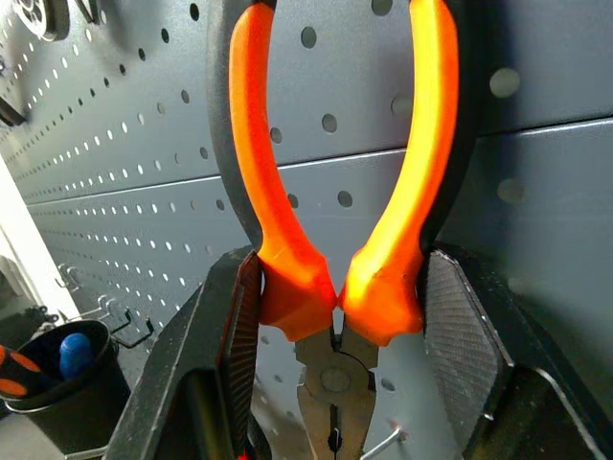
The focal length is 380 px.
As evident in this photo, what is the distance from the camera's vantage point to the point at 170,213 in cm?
21.3

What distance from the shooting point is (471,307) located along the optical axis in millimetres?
68

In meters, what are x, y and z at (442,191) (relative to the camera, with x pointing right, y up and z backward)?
(0.029, 0.008, -0.079)

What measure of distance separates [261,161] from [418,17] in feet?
0.13

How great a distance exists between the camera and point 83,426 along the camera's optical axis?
0.29 metres

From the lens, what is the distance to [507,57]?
7.5cm

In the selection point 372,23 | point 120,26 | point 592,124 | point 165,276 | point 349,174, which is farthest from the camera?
point 165,276

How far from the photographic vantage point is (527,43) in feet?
0.24

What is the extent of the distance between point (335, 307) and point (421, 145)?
0.138 ft

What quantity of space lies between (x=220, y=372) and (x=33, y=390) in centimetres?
28.6

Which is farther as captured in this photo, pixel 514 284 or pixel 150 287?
pixel 150 287

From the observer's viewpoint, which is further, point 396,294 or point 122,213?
point 122,213

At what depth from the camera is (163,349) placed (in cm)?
6.6

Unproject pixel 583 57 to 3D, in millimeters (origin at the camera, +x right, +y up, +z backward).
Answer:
(52, 32, -70)

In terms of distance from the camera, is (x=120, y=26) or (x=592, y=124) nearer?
(x=592, y=124)

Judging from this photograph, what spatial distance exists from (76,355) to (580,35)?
33.3cm

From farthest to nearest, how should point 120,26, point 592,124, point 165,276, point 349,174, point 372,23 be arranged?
1. point 165,276
2. point 120,26
3. point 349,174
4. point 372,23
5. point 592,124

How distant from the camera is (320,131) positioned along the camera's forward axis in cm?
11.8

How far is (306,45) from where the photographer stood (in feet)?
0.36

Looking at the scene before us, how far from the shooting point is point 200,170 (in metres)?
0.18

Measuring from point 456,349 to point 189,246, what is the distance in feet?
0.55

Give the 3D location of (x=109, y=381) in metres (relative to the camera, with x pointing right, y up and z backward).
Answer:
(-0.156, -0.124, -0.303)

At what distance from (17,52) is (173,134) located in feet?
0.73
